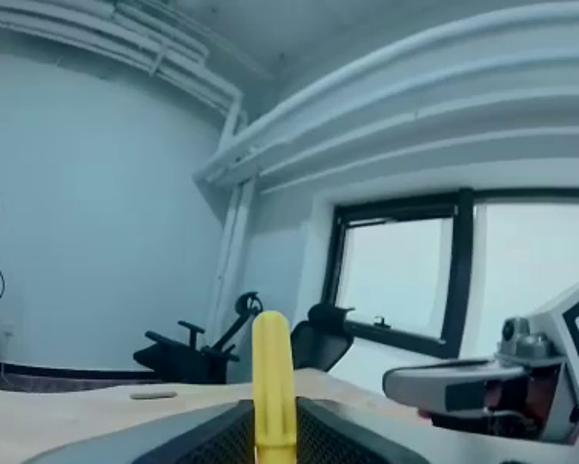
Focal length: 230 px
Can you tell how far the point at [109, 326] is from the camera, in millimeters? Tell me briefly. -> The z-distance from the camera to the point at [109, 326] is 1432 millimeters.
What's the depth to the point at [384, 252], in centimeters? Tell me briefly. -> The distance between the lens and the point at [384, 252] is 153.4 centimeters.
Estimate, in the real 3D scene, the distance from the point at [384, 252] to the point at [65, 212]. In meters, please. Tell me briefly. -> Between the point at [384, 252] and the point at [65, 212], the distance is 2.337 meters.
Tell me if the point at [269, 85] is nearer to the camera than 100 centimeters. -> No
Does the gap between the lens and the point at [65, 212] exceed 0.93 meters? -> Yes
